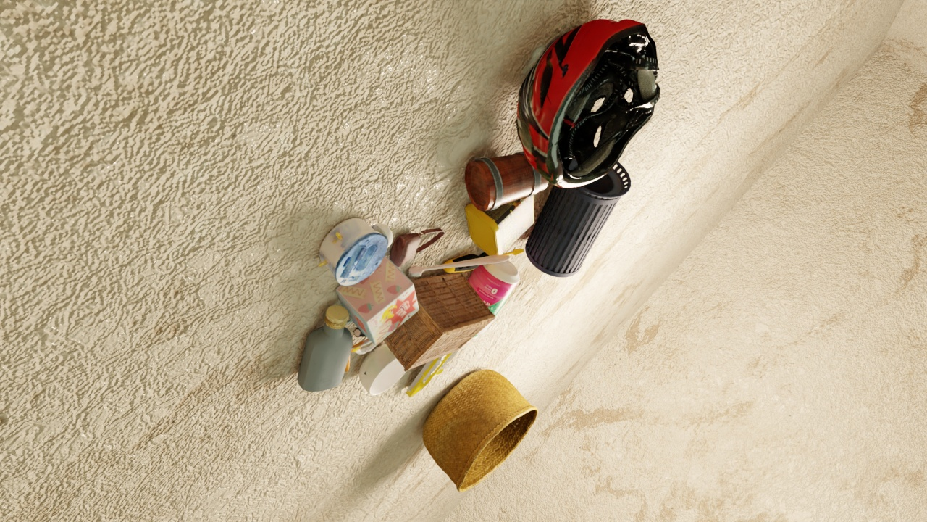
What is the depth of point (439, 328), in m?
1.121
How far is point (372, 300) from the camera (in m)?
0.995
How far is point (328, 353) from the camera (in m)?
1.023
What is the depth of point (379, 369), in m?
1.226
